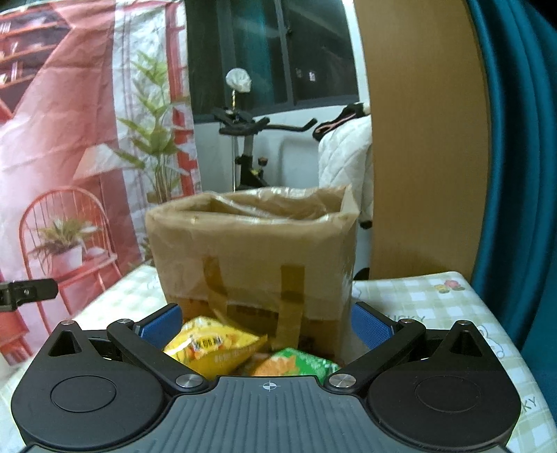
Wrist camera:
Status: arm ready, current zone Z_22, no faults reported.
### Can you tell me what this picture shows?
A gripper with black jaws and blue inner pads is in front of a yellow packet, a green packet and a cardboard box on a pale patterned surface, with an exercise bike, a mirror and curtains behind.

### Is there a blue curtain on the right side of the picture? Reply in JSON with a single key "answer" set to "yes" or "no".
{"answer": "yes"}

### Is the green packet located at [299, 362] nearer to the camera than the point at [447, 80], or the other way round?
Pretty sure it's the green packet located at [299, 362].

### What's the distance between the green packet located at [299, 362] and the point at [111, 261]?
Close to 104.6 centimetres.

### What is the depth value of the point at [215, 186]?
I'd say 176.1 centimetres.

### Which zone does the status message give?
Zone Z_22

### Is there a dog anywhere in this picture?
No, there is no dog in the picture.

